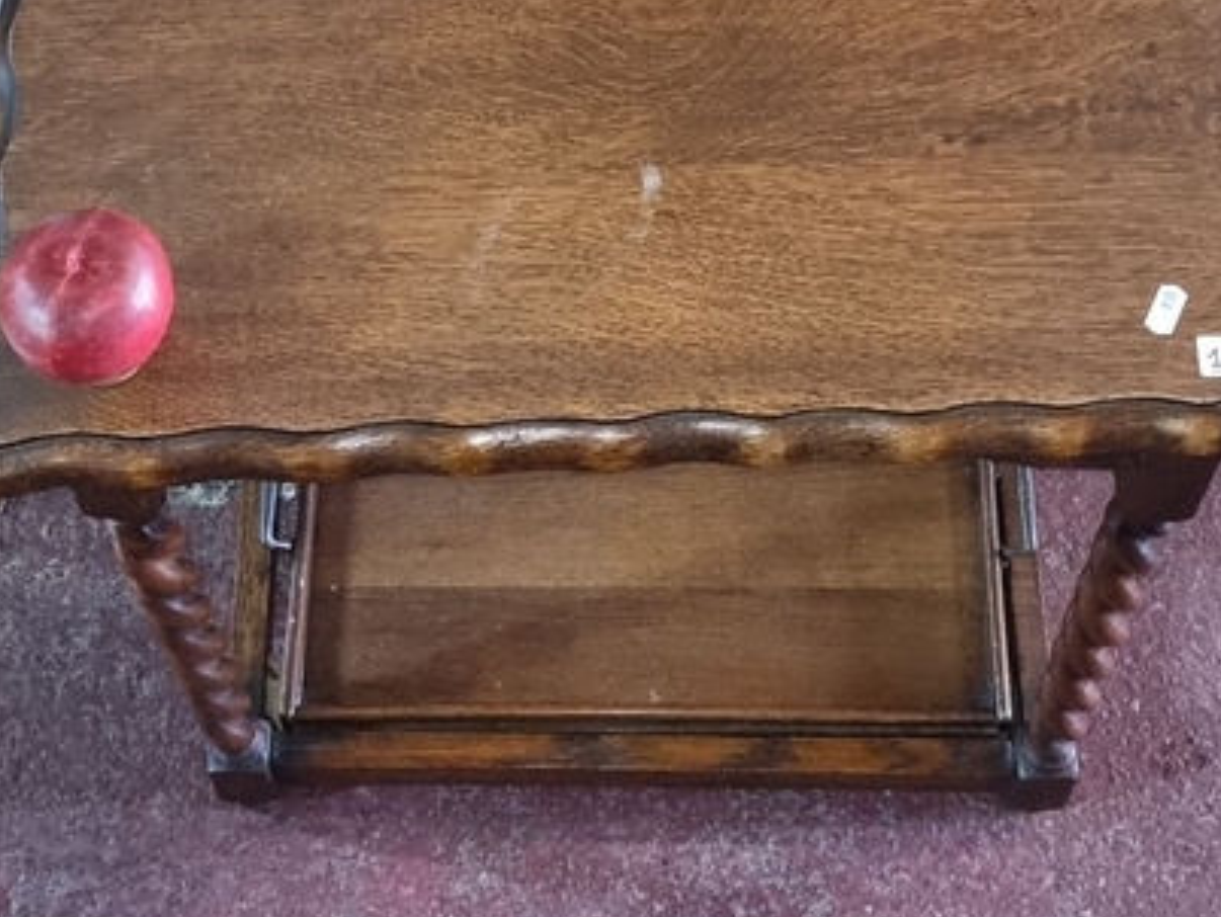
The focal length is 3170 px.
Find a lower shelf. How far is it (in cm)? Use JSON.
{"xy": [651, 623], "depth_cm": 172.0}
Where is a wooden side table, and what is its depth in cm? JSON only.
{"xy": [657, 204], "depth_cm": 138.4}
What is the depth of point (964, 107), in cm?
141.2
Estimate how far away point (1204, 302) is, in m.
1.358
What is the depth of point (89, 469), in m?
1.328
